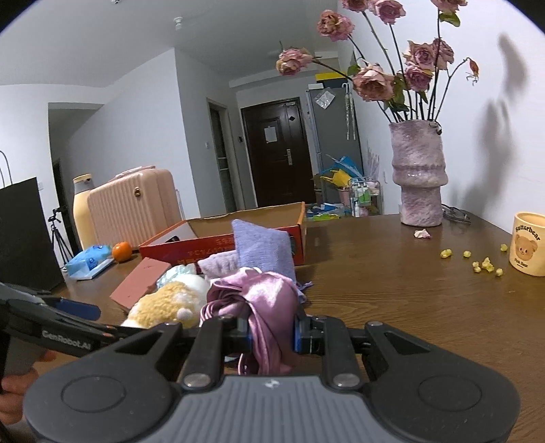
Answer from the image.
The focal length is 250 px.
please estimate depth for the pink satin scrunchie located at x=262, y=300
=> The image puts the pink satin scrunchie located at x=262, y=300 at a depth of 11.9 cm.
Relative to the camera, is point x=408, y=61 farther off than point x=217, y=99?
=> Nope.
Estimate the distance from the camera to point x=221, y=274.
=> Looking through the camera, point x=221, y=274 is about 35.9 cm away.
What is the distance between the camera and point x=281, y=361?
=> Looking through the camera, point x=281, y=361 is about 11.6 cm away.
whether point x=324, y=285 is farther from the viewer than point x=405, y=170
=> Nope.
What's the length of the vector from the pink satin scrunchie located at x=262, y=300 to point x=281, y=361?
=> The pink satin scrunchie located at x=262, y=300 and point x=281, y=361 are 3.4 cm apart.
